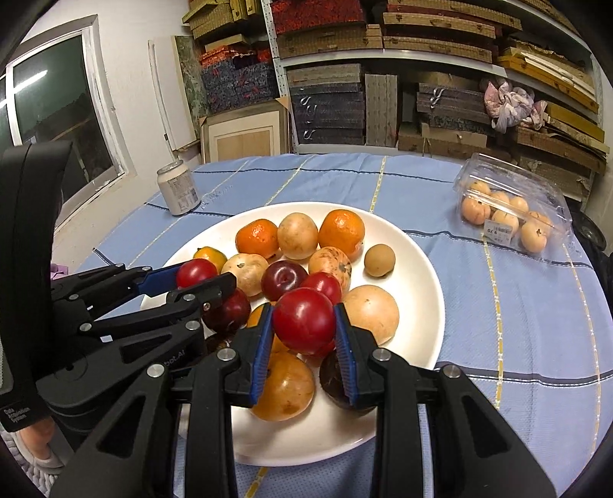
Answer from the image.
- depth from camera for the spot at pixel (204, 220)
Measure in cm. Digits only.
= 35
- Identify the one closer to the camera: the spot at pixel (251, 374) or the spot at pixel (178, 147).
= spot at pixel (251, 374)
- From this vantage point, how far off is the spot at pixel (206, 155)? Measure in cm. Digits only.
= 137
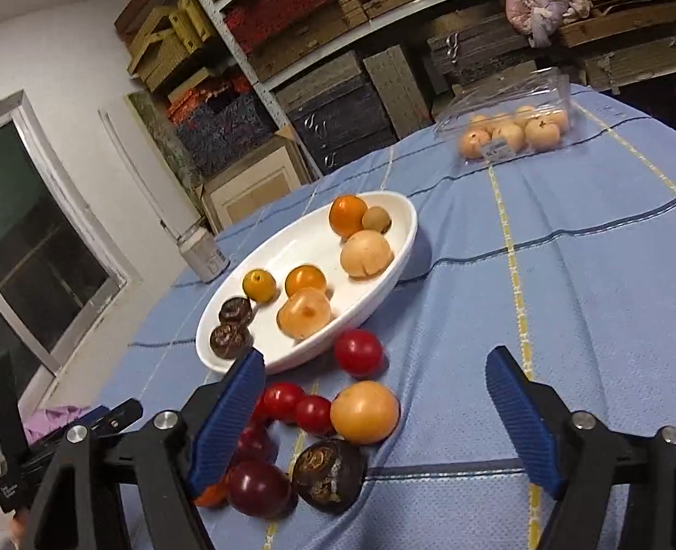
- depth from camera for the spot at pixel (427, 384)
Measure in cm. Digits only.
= 19
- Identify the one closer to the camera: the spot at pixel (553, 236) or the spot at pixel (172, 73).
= spot at pixel (553, 236)
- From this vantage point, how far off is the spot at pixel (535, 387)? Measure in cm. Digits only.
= 8
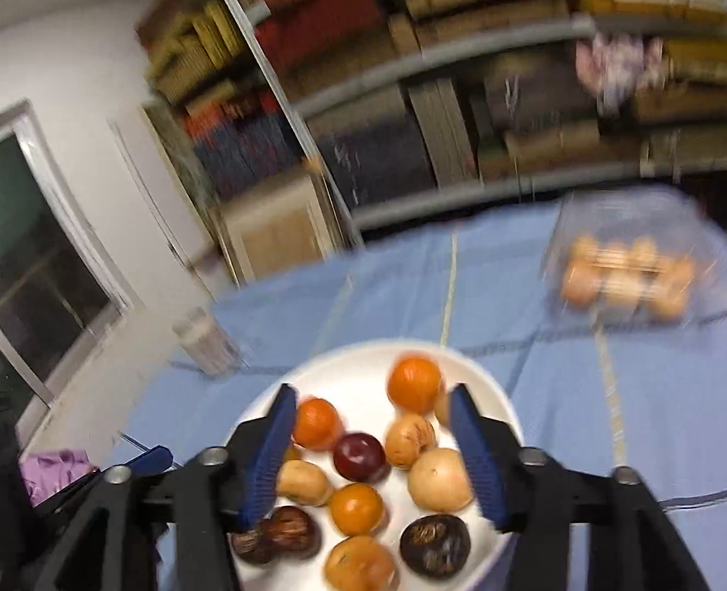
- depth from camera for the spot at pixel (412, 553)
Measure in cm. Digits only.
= 15
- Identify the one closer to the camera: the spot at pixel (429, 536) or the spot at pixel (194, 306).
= spot at pixel (429, 536)
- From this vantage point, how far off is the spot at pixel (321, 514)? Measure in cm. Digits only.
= 22
